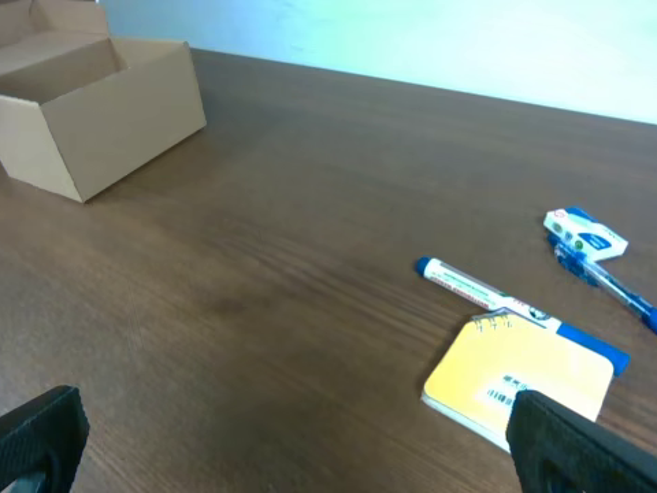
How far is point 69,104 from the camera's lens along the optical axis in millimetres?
382

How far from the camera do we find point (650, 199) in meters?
0.411

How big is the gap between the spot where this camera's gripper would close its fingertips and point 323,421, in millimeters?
171

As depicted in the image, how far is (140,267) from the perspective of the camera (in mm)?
355

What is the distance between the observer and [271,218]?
1.321ft

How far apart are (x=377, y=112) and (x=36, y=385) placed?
1.540 ft

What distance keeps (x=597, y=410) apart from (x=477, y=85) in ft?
1.560

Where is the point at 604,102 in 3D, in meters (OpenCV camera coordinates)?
(0.324, -0.170, 0.541)

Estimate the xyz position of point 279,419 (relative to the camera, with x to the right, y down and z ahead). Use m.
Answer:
(-0.028, 0.099, 0.254)

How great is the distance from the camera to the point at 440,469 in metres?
0.232

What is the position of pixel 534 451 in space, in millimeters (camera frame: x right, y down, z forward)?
(40, 40, 89)

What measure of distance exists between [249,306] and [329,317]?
0.192 ft

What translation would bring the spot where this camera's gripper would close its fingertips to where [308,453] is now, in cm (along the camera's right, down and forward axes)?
(-0.4, 7.7, 14.4)

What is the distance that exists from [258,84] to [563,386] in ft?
1.897

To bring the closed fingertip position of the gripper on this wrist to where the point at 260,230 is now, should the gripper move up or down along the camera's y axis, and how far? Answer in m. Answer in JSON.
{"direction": "up", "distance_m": 0.049}

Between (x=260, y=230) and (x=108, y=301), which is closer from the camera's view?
(x=108, y=301)

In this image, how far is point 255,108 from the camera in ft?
1.953

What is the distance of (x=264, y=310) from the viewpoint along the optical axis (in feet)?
1.044

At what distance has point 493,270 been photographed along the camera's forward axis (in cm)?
34.5

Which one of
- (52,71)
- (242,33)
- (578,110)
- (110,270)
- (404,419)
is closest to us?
(404,419)

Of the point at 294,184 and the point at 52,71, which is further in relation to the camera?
the point at 52,71

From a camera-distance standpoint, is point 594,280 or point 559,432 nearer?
point 559,432

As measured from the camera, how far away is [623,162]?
46.0cm

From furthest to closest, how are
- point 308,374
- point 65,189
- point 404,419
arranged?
1. point 65,189
2. point 308,374
3. point 404,419

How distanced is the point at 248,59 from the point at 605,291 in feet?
2.162

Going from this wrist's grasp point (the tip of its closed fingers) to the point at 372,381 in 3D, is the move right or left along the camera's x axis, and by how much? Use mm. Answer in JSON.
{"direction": "right", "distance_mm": 33}

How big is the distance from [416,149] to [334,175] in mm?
104
